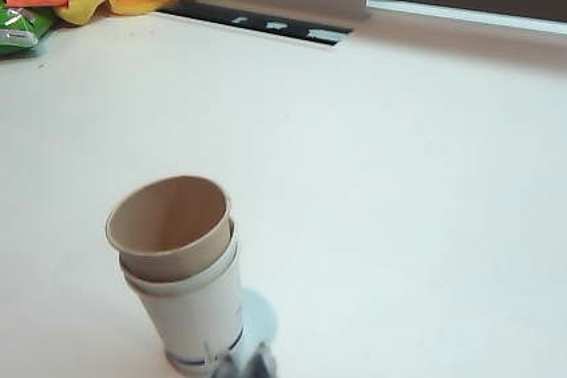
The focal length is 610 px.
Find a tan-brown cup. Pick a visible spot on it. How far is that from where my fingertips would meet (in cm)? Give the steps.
Where the fingertips would meet: pixel (246, 358), depth: about 9.6 cm
Tan-brown cup: pixel (169, 227), depth: about 41.4 cm
Ahead = object depth - fingertip depth = 41.4 - 9.6 = 31.8 cm
Right of the fingertips: about -8.2 cm
Down from the fingertips: about 3.5 cm
Straight-line distance = sqrt(ahead^2 + right^2 + down^2) = sqrt(31.8^2 + (-8.2)^2 + 3.5^2) = 33.0 cm
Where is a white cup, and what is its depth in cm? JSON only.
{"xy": [195, 311], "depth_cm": 37.2}
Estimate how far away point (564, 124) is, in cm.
62.2
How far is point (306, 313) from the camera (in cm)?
44.7
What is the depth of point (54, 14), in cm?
97.6
